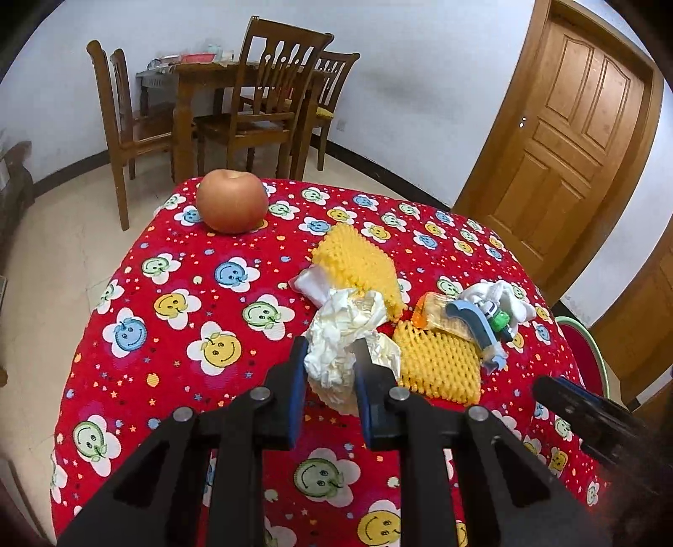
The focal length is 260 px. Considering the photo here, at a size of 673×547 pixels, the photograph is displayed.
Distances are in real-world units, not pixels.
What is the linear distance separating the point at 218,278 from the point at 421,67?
1.882 meters

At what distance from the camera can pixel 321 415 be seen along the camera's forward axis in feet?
0.487

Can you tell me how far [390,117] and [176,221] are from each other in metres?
1.836

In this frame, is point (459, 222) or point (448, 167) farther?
point (448, 167)

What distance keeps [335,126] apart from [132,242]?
179.1 cm

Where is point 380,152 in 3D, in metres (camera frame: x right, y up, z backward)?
(0.354, 0.953, -1.791)

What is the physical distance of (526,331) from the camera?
24.7 cm

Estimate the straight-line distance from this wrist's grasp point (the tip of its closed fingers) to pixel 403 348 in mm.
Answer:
72

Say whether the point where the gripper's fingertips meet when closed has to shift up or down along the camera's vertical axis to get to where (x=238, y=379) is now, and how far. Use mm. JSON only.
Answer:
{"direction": "down", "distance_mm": 31}

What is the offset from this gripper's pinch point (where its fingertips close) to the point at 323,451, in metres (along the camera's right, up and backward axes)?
(-0.006, -0.070, -0.001)

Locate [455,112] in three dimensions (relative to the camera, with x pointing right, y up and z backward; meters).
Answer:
(0.778, 1.052, -1.269)

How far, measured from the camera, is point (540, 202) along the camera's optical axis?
4.207 feet

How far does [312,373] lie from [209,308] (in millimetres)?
116

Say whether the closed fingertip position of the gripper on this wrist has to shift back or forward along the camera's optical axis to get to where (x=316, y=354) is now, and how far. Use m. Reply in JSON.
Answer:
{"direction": "back", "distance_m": 0.021}

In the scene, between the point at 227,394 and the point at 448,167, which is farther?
the point at 448,167

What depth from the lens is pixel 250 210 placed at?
240 mm

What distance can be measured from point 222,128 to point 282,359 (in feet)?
3.702

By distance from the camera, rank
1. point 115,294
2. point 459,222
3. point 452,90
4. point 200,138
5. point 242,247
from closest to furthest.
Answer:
point 115,294, point 242,247, point 459,222, point 200,138, point 452,90

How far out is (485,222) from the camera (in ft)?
5.380

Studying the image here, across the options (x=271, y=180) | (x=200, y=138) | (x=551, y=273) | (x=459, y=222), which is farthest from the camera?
(x=551, y=273)

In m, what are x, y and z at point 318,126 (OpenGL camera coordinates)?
(-0.099, 0.998, -1.502)

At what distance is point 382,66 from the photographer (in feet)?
4.591

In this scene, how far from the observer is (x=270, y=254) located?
24.0 centimetres

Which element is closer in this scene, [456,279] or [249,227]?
[249,227]

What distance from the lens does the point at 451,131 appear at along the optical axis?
4.452 ft

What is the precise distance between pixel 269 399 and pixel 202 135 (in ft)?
4.407

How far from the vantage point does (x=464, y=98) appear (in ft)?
3.862
